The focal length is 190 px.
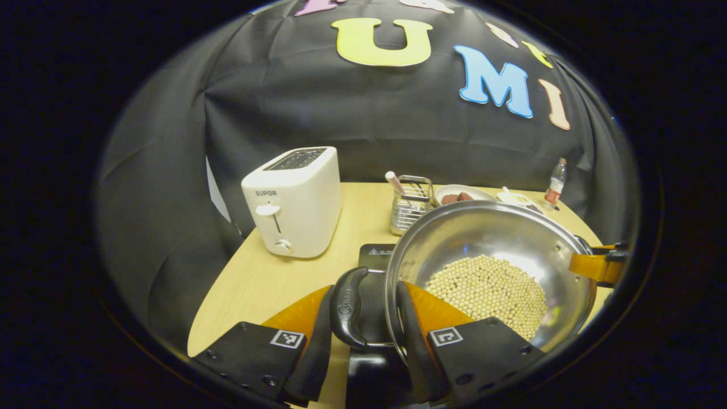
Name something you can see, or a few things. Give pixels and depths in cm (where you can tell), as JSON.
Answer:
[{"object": "wire holder", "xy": [410, 204]}, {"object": "pot", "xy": [494, 249], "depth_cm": 21.5}, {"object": "dark induction cooktop", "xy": [375, 256], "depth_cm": 26.9}, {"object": "wooden bench", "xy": [266, 283], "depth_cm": 26.7}, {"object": "white toaster", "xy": [292, 199], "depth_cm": 24.9}]

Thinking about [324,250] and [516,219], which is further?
[324,250]

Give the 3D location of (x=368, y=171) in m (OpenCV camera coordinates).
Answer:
(0.021, -0.143, 0.617)

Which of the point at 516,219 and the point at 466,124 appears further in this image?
the point at 466,124

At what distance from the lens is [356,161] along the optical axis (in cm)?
59.6

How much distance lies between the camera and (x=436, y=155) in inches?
22.35

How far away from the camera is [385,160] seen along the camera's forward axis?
59.0 cm

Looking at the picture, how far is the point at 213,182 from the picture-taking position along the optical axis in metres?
0.544

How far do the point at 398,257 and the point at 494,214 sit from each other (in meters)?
0.174

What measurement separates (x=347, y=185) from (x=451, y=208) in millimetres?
460

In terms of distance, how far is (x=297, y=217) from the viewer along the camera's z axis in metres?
0.268

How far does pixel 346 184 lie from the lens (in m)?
0.629

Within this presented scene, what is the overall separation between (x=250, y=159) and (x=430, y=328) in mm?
724

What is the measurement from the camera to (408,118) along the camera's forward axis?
50.1cm

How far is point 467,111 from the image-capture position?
0.461 m

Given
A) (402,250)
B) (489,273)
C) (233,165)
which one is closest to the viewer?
(402,250)

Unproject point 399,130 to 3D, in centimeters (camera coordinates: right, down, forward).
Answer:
(11.8, -28.0, 52.8)

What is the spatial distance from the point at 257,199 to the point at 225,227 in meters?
0.505
